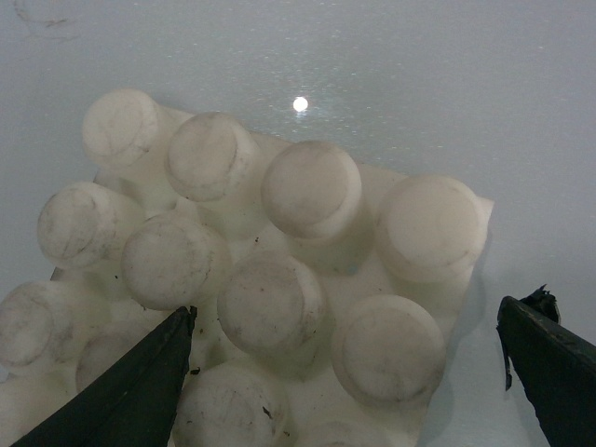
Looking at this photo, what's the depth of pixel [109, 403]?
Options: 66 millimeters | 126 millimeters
66 millimeters

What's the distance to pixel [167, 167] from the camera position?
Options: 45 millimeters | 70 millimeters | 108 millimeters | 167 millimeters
108 millimeters

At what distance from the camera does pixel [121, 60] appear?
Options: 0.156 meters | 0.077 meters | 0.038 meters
0.156 meters

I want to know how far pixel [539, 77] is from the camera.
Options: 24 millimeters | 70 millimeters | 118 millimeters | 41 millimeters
118 millimeters

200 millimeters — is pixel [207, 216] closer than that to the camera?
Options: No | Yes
Yes

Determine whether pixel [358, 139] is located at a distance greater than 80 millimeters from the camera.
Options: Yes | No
Yes

